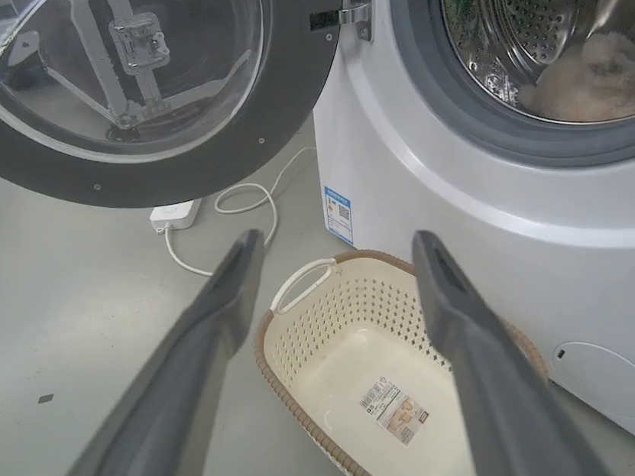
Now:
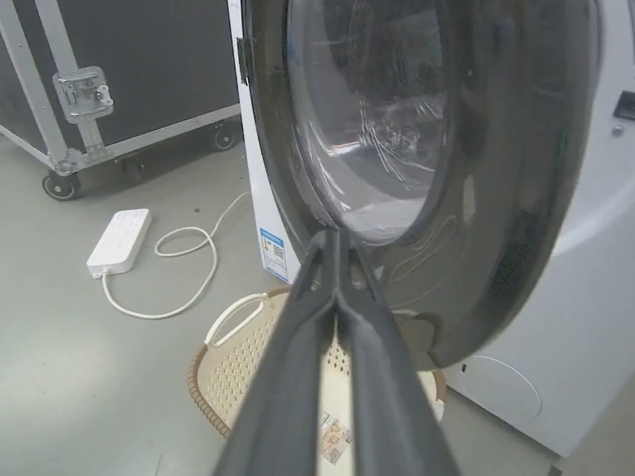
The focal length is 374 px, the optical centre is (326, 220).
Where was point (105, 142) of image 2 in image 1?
[162, 94]
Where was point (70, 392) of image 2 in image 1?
[137, 346]
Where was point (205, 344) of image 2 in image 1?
[271, 310]
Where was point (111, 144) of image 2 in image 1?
[168, 97]
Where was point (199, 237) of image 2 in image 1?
[259, 194]
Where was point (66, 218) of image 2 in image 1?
hidden
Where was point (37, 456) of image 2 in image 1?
[107, 408]
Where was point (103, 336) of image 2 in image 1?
[167, 292]
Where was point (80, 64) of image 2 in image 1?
[136, 10]
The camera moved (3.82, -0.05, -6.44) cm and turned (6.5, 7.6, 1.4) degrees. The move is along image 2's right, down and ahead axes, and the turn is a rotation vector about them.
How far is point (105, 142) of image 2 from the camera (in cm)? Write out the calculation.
Match in image 1: (162, 94)
Lens distortion: small
Without the rotation = (162, 94) rotated by (-6.5, -7.6, -1.4) degrees = (103, 137)
Disparity in y = 137 - 142 = -5 px, too small to triangulate
Estimated depth ~ 106.4 cm
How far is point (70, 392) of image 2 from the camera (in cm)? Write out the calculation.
Match in image 1: (137, 346)
Lens distortion: too large to triangulate
Estimated depth ~ 62.6 cm
